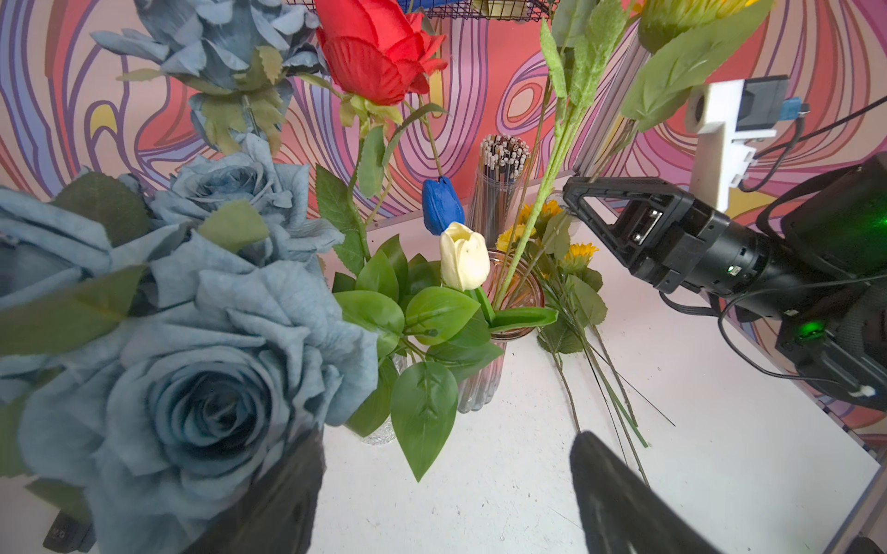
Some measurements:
1. With focus locked on the sunflower at (580, 255), does the white tulip at (463, 245) sit behind the focus or in front of the focus?
In front of the focus.
2. Consider two claims. First: the sunflower at (580, 255) is farther from the lens than the white tulip at (463, 245). Second: the white tulip at (463, 245) is farther from the lens than the sunflower at (580, 255). Which one is wrong, the first claim or the second claim?
The second claim.
3. Along the image's horizontal, which way should someone push the blue tulip at (441, 206) to move it toward the sunflower at (580, 255), left or right?
Right.
4. Which direction, right or left, is a sideways-moving arm going if it passes over the blue tulip at (441, 206) before the sunflower at (580, 255)?
Right.
